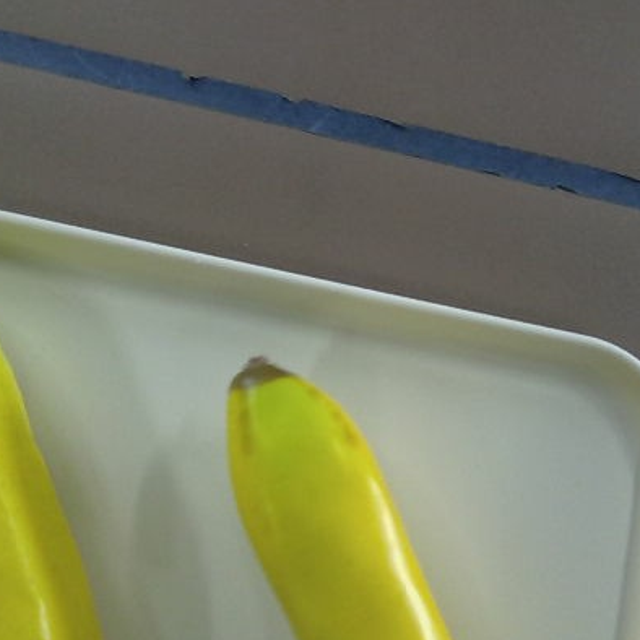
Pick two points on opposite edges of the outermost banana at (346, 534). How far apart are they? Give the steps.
Actual size ≈ 3.4 cm
Opposite edges: (263, 570), (398, 513)
Apparent size = sqrt((398 - 263)^2 + (570 - 513)^2) = 147 px
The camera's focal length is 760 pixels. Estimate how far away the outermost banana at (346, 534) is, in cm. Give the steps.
Depth = focal length * actual size / apparent size = 760 * 3.4 / 147 = 17.6 cm
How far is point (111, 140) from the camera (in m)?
0.22
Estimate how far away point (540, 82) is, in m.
0.23
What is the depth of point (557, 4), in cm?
24.0
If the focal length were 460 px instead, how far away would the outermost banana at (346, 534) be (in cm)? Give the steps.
Depth = focal length * actual size / apparent size = 460 * 3.4 / 147 = 10.6 cm
